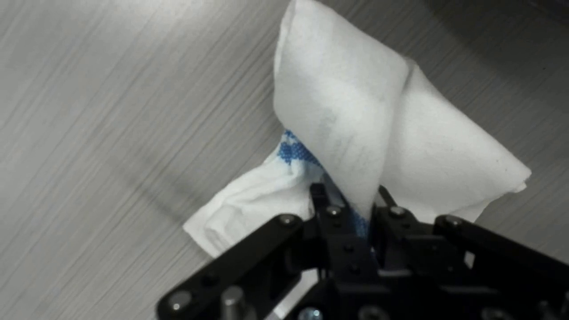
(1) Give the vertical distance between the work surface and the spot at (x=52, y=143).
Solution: It's 0.0 inches up.
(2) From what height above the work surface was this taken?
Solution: It's 7.0 inches up.
